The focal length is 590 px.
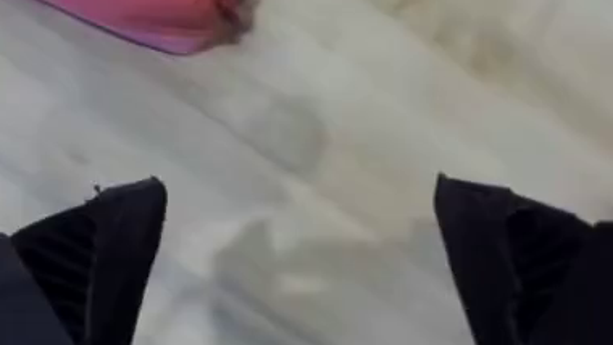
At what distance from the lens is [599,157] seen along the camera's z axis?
1.427ft

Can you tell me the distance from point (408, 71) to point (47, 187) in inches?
10.75

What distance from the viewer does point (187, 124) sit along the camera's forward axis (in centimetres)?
42.4

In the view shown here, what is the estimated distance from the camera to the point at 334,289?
419 mm

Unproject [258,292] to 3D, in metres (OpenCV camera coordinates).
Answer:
(-0.034, 0.084, 0.416)

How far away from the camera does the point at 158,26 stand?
1.274ft

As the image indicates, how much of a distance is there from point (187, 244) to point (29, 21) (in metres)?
0.201

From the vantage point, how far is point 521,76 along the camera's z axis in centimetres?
43.7

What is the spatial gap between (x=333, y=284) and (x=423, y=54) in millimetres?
181

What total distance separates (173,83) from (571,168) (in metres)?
0.297

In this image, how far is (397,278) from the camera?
1.383ft

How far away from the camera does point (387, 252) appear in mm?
423

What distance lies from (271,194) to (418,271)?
0.118 meters

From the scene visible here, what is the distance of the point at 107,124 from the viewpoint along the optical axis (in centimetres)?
42.2

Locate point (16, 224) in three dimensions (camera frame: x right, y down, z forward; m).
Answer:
(-0.204, 0.037, 0.414)

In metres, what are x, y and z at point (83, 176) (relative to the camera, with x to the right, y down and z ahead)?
(-0.159, 0.003, 0.418)

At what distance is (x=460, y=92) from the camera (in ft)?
1.425

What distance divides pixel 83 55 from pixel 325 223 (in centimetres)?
21.4
